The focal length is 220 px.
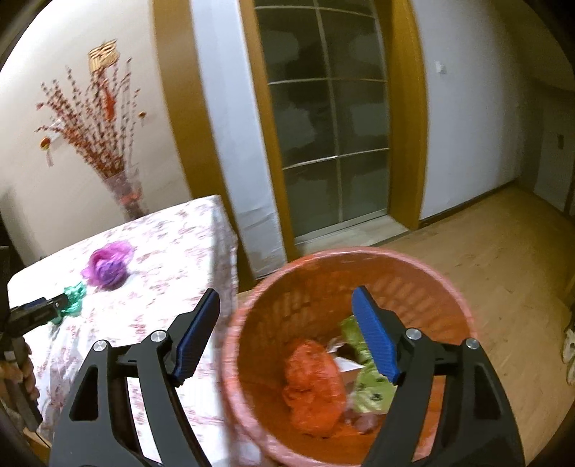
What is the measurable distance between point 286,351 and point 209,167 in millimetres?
788

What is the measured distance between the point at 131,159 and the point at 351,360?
30.81 inches

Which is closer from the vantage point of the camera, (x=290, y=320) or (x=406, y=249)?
(x=290, y=320)

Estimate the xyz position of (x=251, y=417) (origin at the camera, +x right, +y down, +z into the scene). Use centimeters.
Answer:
(-3.0, 15.7, 13.8)

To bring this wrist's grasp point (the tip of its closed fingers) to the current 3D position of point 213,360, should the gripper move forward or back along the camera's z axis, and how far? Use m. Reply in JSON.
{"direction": "forward", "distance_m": 0.055}

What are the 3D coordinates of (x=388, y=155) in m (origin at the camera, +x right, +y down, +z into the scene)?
(0.748, -0.579, 1.444)

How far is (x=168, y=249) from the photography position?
14.31 inches

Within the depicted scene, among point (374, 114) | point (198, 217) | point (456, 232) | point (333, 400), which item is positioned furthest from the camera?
point (456, 232)

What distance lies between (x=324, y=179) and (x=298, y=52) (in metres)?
0.822

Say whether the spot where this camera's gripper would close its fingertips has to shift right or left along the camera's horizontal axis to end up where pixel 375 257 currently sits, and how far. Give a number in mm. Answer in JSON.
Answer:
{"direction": "right", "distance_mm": 122}

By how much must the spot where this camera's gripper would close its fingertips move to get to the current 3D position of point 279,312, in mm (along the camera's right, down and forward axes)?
(-11, 70, 157)

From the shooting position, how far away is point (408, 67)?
0.916 metres

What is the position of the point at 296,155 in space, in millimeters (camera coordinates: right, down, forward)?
(57, -464, 1263)

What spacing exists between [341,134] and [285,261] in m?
0.858

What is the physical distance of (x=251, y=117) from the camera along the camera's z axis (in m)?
0.823

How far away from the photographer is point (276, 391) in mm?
257

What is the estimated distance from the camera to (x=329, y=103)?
45.18 inches

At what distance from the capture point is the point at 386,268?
29.0 cm

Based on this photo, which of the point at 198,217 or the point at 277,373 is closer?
the point at 277,373

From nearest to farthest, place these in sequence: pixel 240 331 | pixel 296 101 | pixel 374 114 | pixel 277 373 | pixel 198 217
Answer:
pixel 240 331 < pixel 277 373 < pixel 198 217 < pixel 296 101 < pixel 374 114

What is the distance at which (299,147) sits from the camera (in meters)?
1.246

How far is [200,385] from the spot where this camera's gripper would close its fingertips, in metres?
0.136

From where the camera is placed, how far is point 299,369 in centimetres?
29.5

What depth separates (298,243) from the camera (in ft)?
5.146

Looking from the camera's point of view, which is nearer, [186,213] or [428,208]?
[186,213]

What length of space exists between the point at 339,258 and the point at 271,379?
0.644 feet

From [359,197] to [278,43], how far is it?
3.867ft
